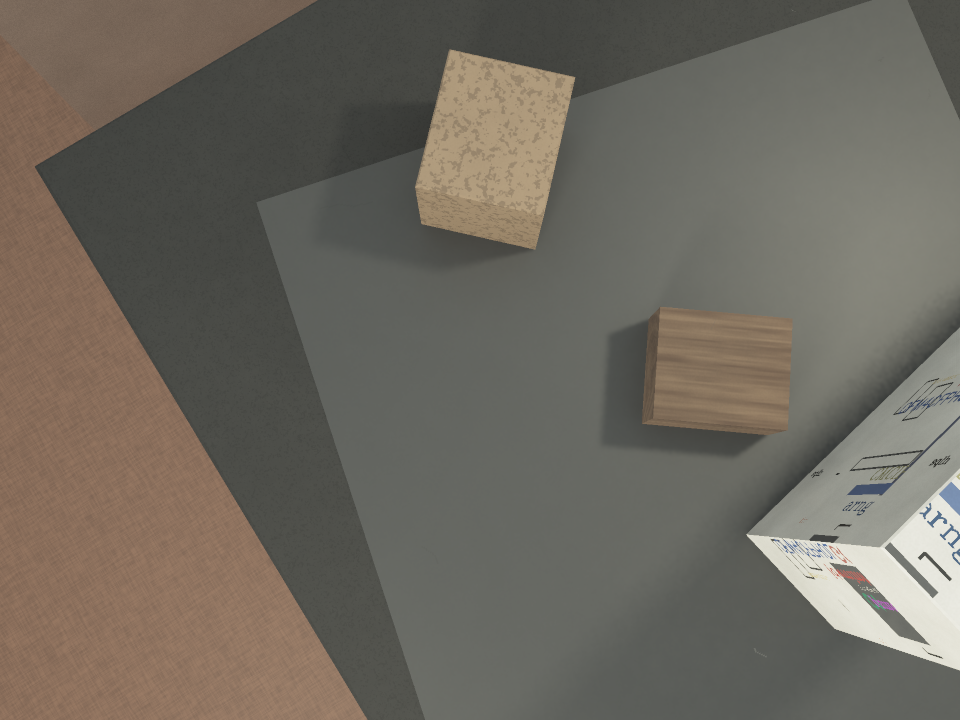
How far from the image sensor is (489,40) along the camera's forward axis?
52.1 centimetres

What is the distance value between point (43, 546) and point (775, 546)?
1.203 m

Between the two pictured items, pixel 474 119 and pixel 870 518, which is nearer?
pixel 870 518

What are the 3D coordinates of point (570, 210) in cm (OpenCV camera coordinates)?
(4.6, -7.6, 50.8)

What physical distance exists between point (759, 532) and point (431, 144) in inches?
9.22

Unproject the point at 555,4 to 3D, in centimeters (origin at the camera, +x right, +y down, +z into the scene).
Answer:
(4.0, -18.6, 52.5)

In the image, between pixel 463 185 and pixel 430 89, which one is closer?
pixel 463 185

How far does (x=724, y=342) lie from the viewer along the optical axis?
46.8 cm

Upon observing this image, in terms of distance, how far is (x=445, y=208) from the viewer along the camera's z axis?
1.539 feet

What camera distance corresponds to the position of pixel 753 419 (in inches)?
18.20

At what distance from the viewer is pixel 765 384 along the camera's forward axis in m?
0.465

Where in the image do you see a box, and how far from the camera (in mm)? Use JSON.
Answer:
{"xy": [492, 148], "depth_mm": 449}

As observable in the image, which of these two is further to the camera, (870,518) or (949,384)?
(949,384)

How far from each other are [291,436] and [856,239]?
0.985 feet

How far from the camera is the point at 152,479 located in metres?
1.401

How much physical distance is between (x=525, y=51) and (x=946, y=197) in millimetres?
228

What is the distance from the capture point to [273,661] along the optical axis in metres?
1.367

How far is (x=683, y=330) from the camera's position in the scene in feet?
1.536
